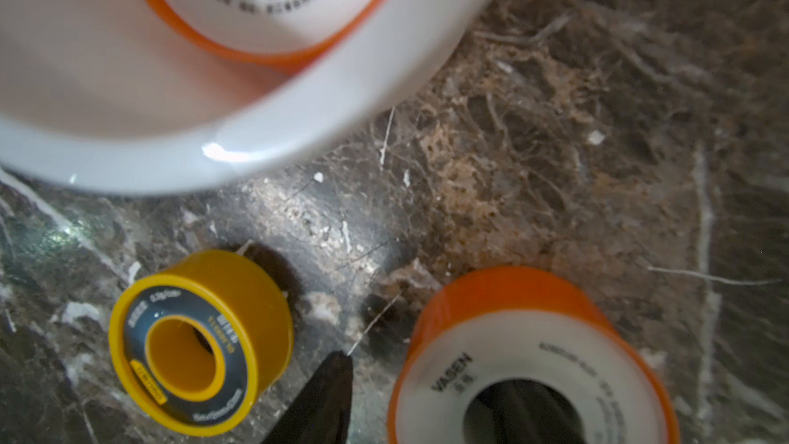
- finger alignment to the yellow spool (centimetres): left 7.0 and up 1.1
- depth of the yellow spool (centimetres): 9.4
